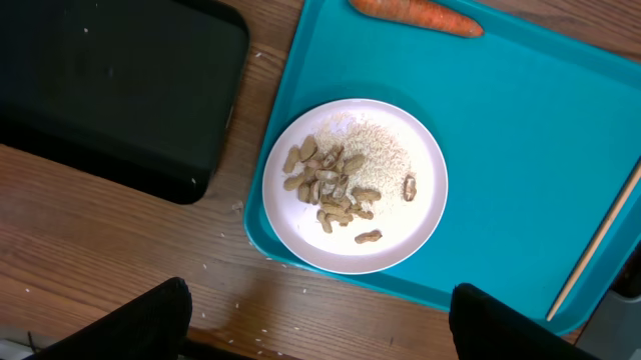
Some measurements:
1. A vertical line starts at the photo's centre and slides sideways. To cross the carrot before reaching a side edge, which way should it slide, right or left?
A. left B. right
B.
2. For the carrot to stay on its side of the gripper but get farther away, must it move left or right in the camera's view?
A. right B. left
A.
